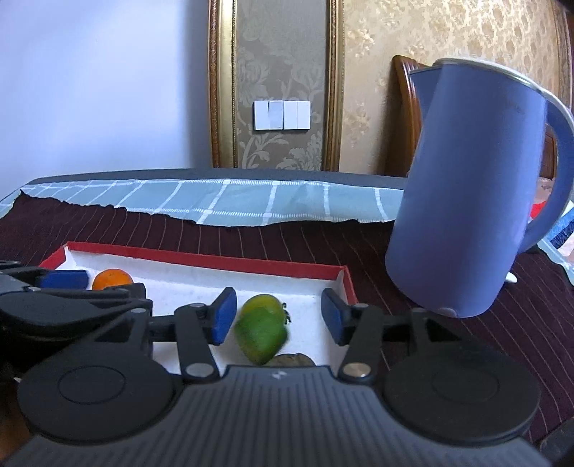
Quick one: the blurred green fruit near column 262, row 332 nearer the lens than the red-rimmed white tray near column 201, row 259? yes
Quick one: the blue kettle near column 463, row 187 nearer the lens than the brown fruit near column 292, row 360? no
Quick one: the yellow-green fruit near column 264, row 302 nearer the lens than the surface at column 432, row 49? yes
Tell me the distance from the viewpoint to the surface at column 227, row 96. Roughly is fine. approx. 69 centimeters
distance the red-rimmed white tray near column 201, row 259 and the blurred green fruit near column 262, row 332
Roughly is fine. approx. 10 centimeters
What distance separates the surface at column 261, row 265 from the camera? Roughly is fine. approx. 24 centimeters
